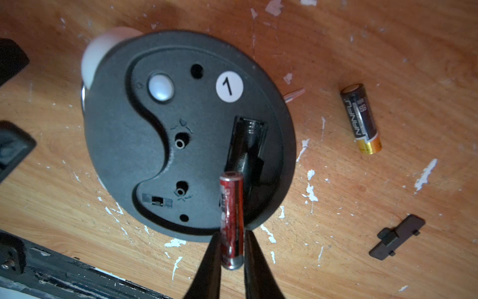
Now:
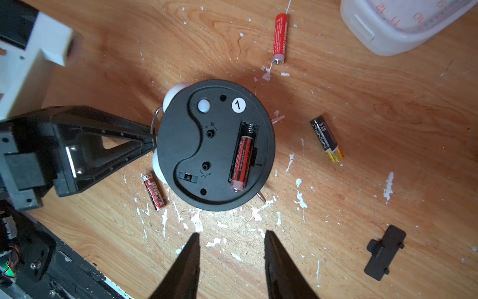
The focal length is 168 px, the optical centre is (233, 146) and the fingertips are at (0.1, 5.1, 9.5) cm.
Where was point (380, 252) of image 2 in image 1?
[391, 239]
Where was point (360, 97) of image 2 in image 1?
[429, 49]
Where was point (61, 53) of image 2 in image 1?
out of view
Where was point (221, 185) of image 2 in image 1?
[210, 210]
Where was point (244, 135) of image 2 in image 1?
[242, 142]
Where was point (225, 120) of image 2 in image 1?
[206, 116]
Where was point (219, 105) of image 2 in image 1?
[190, 87]
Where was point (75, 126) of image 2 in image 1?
out of view
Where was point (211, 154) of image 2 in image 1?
[188, 171]
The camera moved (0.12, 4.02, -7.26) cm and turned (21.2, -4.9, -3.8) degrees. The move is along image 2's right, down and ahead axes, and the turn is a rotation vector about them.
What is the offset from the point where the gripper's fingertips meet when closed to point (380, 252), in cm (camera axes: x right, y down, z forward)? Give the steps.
In image 1: (391, 239)
Lens distortion: small
Corrected for the turn = (391, 239) rotated by (-21.2, 4.9, 3.8) degrees = (485, 388)
Parallax in y = 388 - 252 = 136 px
Pixels from centre = 388 - 146 = 242 px
Depth = (focal length · move down - pixels from centre · move ahead) / parallax = (168 · 4.02 - 242 · (-7.26)) / 136 = (675.36 - (-1756.92)) / 136 = 2432.28 / 136 = 17.9 cm
Right of the camera ≈ 15.7 cm
Down from the camera ≈ 10.7 cm
Offset = (right, down, depth) - fingertips = (15.7, 10.7, 17.9) - (0.1, 5.1, 9.5) = (15.6, 5.6, 8.4) cm
Between the fingers? no
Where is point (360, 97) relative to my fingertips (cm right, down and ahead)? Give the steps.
In image 1: (429, 49)
Lens distortion: small
Corrected for the turn = (429, 49) rotated by (-21.2, 4.9, 3.8) degrees = (443, 127)
Parallax in x = 443 - 360 = 83 px
Pixels from centre = 443 - 233 = 210 px
Depth = (focal length · move right - pixels from centre · move ahead) / parallax = (168 · 0.12 - 210 · (-7.26)) / 83 = (20.16 - (-1524.6)) / 83 = 1544.76 / 83 = 18.6 cm
Right of the camera ≈ 14.1 cm
Down from the camera ≈ -5.0 cm
Offset = (right, down, depth) - fingertips = (14.1, -5.0, 18.6) - (0.1, 5.1, 9.5) = (14.0, -10.1, 9.1) cm
Between the fingers? no
